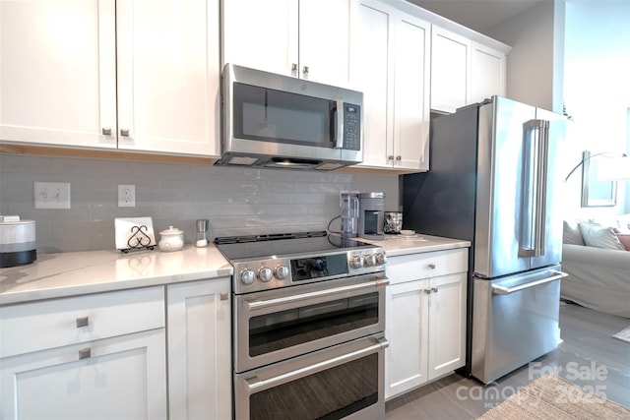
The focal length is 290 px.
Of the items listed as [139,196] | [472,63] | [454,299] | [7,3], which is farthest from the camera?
[472,63]

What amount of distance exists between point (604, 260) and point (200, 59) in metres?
4.11

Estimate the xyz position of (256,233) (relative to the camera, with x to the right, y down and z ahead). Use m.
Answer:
(-0.39, 0.16, 1.89)

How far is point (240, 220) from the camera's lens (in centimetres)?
184

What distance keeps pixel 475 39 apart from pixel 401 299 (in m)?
2.21

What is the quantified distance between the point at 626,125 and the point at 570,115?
192 cm

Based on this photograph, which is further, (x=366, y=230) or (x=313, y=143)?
(x=366, y=230)

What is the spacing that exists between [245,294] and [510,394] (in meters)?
1.79

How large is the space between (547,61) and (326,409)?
121 inches

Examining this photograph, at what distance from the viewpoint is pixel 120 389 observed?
1007 millimetres

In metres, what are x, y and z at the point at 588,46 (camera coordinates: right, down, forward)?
(2.99, -1.79, 3.12)

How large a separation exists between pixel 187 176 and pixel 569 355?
3.05 m

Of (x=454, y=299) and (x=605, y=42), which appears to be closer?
(x=454, y=299)

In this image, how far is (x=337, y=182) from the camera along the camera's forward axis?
2.17 meters

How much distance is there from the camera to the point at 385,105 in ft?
6.44

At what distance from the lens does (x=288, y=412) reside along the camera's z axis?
4.12 ft

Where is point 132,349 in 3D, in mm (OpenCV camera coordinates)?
(-652, 499, 1021)

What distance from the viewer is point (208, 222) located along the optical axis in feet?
5.51

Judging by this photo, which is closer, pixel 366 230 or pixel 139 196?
pixel 139 196

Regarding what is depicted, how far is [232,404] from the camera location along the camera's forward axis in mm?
1193

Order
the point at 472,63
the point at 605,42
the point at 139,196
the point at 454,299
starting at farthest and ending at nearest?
the point at 605,42 > the point at 472,63 > the point at 454,299 > the point at 139,196

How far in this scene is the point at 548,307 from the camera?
2.14m

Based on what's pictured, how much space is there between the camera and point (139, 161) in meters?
1.57
